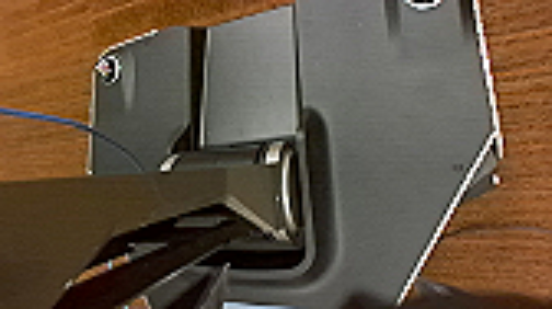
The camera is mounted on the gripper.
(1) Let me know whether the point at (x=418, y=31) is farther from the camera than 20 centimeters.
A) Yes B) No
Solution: A
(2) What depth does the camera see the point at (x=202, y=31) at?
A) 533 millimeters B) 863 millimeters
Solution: A
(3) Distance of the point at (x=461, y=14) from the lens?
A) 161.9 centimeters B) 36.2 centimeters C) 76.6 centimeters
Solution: B
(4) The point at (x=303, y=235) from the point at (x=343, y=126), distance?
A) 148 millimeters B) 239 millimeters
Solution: A
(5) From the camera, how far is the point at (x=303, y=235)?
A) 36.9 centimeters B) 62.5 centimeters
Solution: A
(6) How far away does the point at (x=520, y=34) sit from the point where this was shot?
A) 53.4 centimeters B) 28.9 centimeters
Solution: A
